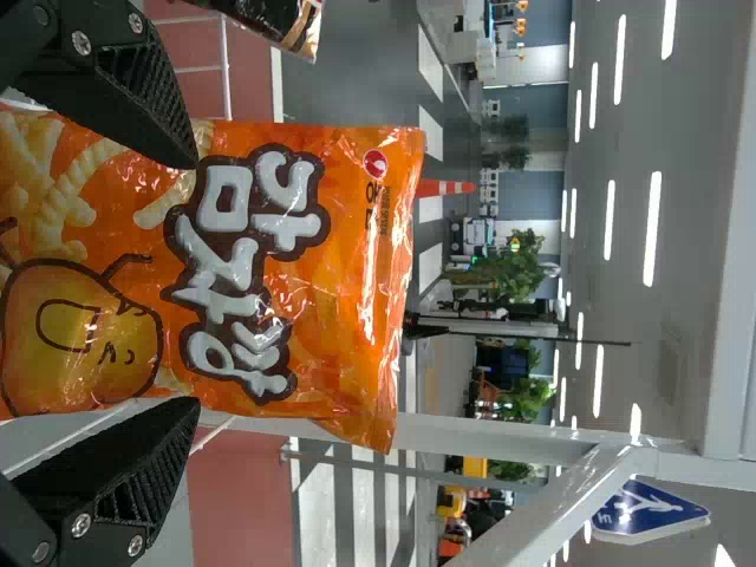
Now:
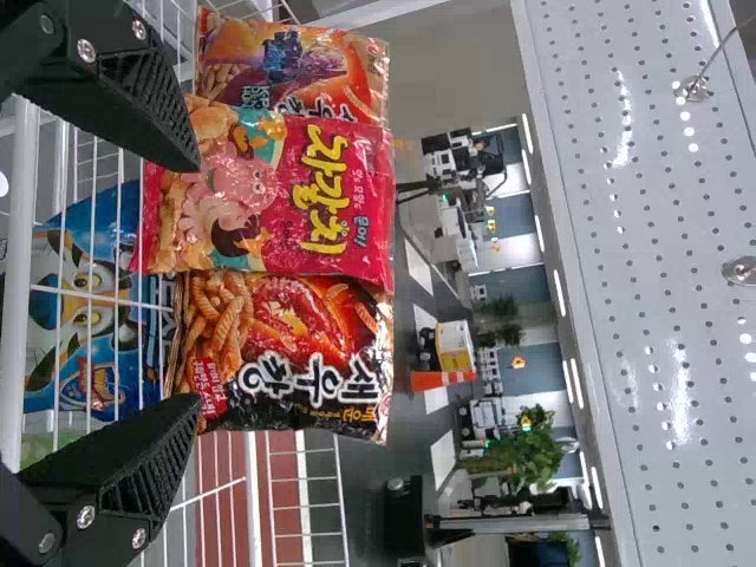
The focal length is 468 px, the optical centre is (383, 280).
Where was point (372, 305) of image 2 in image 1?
out of view
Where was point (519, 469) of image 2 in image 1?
[500, 285]
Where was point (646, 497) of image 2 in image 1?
out of view
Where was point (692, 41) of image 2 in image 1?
out of view
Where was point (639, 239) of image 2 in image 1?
out of view
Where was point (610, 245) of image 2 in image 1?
out of view
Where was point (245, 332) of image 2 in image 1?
out of view
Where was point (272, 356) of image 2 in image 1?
out of view
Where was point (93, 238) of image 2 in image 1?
out of view
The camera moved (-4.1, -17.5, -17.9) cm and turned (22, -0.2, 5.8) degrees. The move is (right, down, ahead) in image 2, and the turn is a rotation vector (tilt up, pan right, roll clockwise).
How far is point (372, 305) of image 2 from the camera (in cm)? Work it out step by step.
In image 1: out of view, so can't triangulate
Depth ≈ 45.5 cm
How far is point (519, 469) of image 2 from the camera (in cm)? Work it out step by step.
In image 1: (500, 285)
Lens distortion: small
Corrected for the turn = (500, 285) rotated by (-22, 0.2, -5.8) degrees = (520, 461)
Disparity in y = 461 − 469 = -8 px, too small to triangulate
Depth ≈ 573.8 cm
